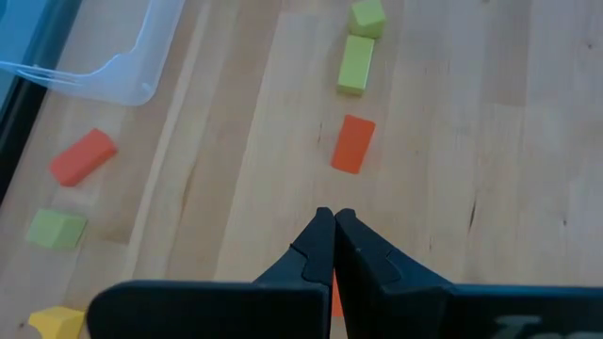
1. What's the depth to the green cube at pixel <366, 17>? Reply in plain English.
The camera is 328mm from the green cube at pixel <366, 17>.
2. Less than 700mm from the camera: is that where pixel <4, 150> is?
yes
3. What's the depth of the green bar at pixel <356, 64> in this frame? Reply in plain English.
It's 331mm away.
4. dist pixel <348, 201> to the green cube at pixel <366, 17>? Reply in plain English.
I get 199mm.
